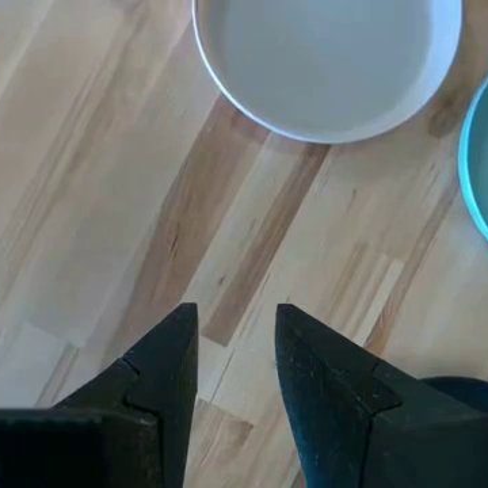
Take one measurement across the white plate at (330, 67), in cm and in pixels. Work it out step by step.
Physical size ≈ 16.7 cm
Opposite edges: (209, 71), (446, 71)
Size in pixels = 446 - 209 = 237 px
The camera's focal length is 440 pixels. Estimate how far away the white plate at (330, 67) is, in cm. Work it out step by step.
Distance = focal length * physical size / size in pixels = 440 * 16.7 / 237 = 31.0 cm
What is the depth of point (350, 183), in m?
0.318
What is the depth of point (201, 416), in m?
0.309
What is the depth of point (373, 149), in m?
0.319
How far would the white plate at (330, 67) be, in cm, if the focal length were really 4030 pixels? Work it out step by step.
Distance = focal length * physical size / size in pixels = 4030 * 16.7 / 237 = 284.0 cm
